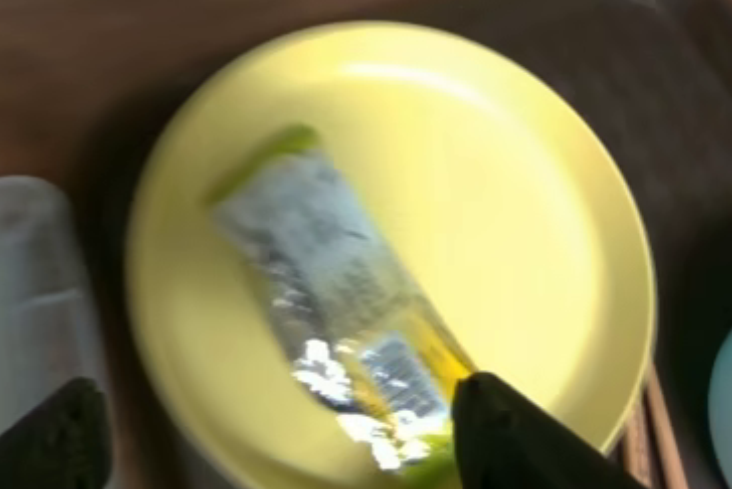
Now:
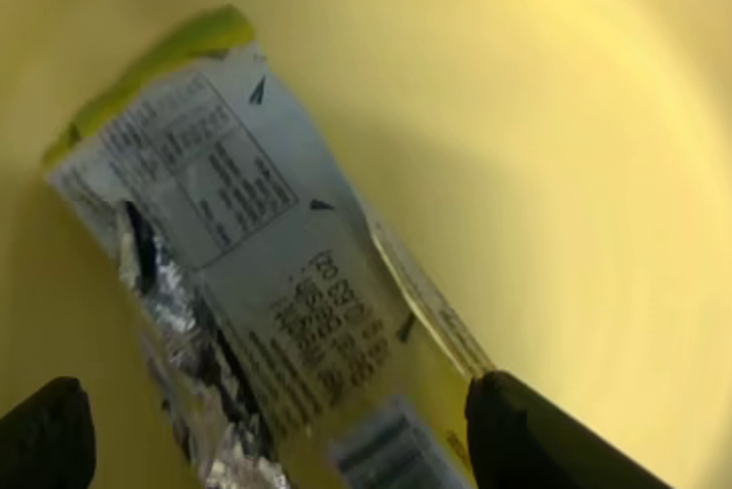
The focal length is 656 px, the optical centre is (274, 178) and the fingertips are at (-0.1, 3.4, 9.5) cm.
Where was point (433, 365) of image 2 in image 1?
[413, 318]
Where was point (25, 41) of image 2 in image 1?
[199, 139]
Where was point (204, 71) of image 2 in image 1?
[291, 160]
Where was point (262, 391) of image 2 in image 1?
[327, 323]
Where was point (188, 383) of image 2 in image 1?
[290, 319]
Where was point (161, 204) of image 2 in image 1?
[275, 229]
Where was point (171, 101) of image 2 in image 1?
[277, 177]
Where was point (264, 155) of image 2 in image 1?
[327, 208]
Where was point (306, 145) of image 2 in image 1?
[346, 201]
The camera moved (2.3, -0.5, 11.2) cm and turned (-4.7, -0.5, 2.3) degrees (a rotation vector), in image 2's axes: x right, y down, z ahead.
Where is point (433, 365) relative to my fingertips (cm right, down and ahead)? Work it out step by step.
In image 1: (413, 318)
Lens distortion: small
With the camera's turn undone = (413, 318) rotated by (4.7, 0.5, -2.3) degrees = (421, 257)
Parallax in y = 257 − 365 = -108 px
Pixels from centre = 257 − 178 = 79 px
Depth = (focal length × move down − pixels from centre × move ahead) ÷ parallax = (656 × (-0.5) − 79 × 11.2) ÷ (-108) = (-328 − 884.8) ÷ (-108) = -1212.8 ÷ (-108) = 11.2 cm
Right of the camera = (x − centre x) × depth ÷ focal length = (433 − 274) × 11.2 ÷ 656 = 2.7 cm
Down from the camera = (y − centre y) × depth ÷ focal length = (365 − 178) × 11.2 ÷ 656 = 3.2 cm
From the fingertips = (right, down, depth) − fingertips = (2.7, 3.2, 11.2) − (-0.1, 3.4, 9.5) = (2.8, -0.2, 1.7) cm
Between the fingers? no
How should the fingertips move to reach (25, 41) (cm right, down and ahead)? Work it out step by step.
In image 1: (199, 139)
Lens distortion: small
With the camera's turn undone = (199, 139) rotated by (4.7, 0.5, -2.3) degrees = (202, 88)
Parallax in x = 202 − 25 = 177 px
Pixels from centre = 202 − 274 = -72 px
Depth = (focal length × move right − pixels from centre × move ahead) ÷ parallax = (656 × 2.3 − (-72) × 11.2) ÷ 177 = (1508.8 − (-806.4)) ÷ 177 = 2315.2 ÷ 177 = 13.1 cm
Right of the camera = (x − centre x) × depth ÷ focal length = (25 − 274) × 13.1 ÷ 656 = -5.0 cm
Down from the camera = (y − centre y) × depth ÷ focal length = (41 − 178) × 13.1 ÷ 656 = -2.7 cm
From the fingertips = (right, down, depth) − fingertips = (-5.0, -2.7, 13.1) − (-0.1, 3.4, 9.5) = (-4.9, -6.1, 3.6) cm
Between the fingers? no
